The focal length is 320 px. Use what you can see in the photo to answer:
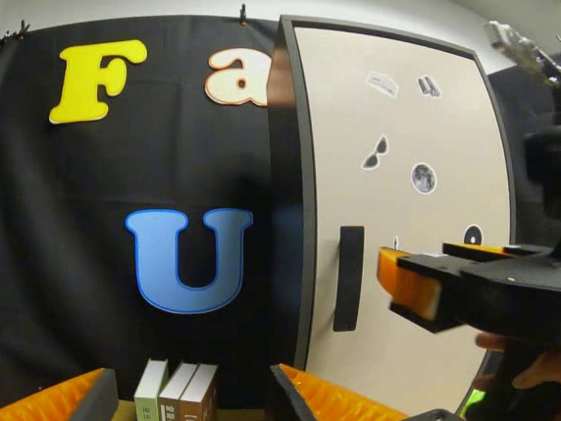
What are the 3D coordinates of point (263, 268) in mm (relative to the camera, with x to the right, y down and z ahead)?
(-42, 175, 828)

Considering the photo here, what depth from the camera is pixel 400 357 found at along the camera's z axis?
16.80 inches

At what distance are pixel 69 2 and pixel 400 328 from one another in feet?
4.619

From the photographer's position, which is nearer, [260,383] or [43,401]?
[43,401]

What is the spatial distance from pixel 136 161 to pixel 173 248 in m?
0.281

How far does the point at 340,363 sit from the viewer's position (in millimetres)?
408

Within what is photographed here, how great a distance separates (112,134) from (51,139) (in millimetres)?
180

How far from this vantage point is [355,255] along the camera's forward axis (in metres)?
0.374

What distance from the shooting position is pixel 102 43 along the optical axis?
731 millimetres

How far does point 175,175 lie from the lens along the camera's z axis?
0.782 m

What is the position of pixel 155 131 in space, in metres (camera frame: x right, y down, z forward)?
(-0.324, -0.246, 0.771)

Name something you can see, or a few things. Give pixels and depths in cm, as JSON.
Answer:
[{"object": "cabinet", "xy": [408, 189], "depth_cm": 41.9}, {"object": "handle", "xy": [348, 280], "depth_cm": 37.2}]

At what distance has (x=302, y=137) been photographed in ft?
1.342

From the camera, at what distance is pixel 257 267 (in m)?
0.824

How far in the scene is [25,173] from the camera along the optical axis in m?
0.627

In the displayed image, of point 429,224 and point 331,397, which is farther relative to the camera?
point 429,224

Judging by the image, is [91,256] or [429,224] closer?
[429,224]

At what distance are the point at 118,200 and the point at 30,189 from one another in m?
0.254
